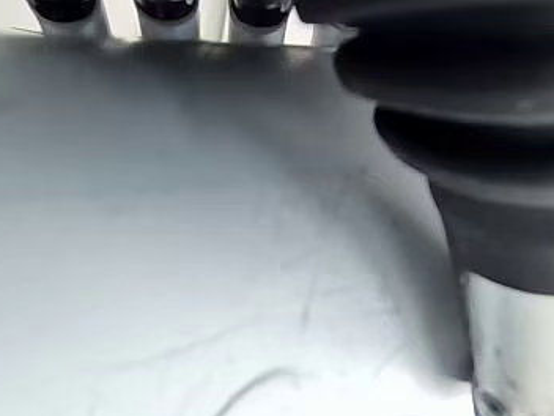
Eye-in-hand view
Let me check the distance from the spot at pixel (68,292) to the spot at pixel (446,120). (Unit: centimetres)
Answer:
6.2 cm
Tell me the distance from the viewpoint to the spot at pixel (213,314). (Unit: centimetres)
Answer:
8.3 cm
Does the spot at pixel (446,120) sit beyond the 20 cm mark from the camera? Reply YES or NO.
Answer:
NO
The spot at pixel (532,367) is how far from the camera? (Unit: centimetres)
Answer:
8.1 cm
depth of the spot at pixel (68,292)
(Unit: centimetres)
Answer:
7.8 cm
The spot at pixel (460,356) or the spot at pixel (494,232): which one is nearer the camera?
Answer:
the spot at pixel (494,232)
How far off is the spot at pixel (40,369) from whoever took this picture? (Unit: centimetres)
Answer:
7.5 cm
